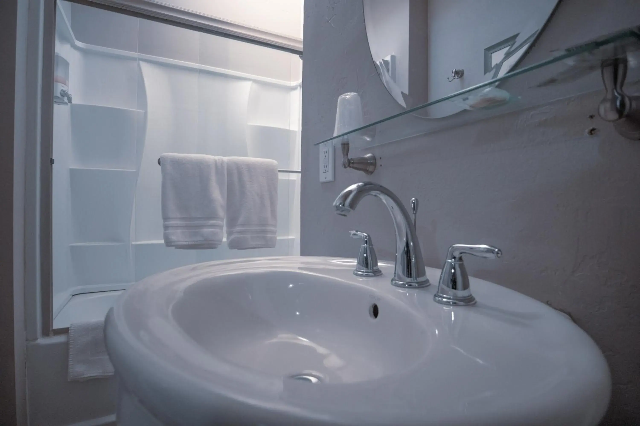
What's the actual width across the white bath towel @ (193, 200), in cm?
22.6 cm.

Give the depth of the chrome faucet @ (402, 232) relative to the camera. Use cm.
66.8 cm.

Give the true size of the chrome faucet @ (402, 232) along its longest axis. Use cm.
21.0 cm.

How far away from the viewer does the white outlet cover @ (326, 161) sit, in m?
1.059 m.

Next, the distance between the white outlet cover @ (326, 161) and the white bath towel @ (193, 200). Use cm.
56.8 cm.

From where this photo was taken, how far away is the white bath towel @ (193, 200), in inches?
54.1 in.

